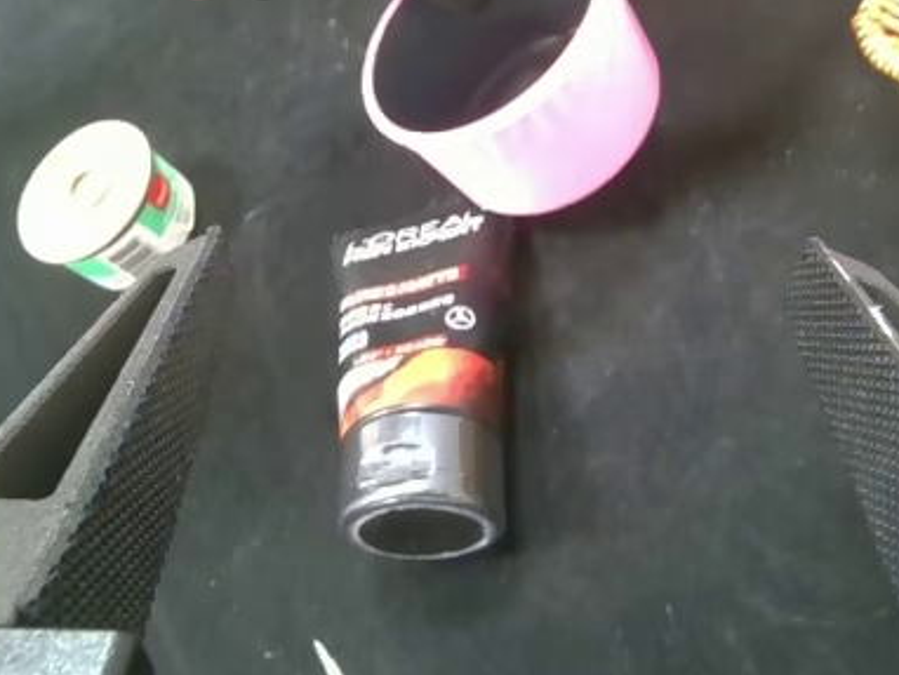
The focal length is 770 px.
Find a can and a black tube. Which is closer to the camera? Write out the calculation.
Can: pixel (107, 217), depth ≈ 30.6 cm
Black tube: pixel (424, 281), depth ≈ 25.7 cm
Comparison: 25.7 < 30.6
Closer: black tube
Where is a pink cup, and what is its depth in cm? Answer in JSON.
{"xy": [535, 125], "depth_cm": 22.1}
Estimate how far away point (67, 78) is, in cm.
40.8
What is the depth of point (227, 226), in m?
0.329
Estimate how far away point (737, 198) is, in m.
0.258
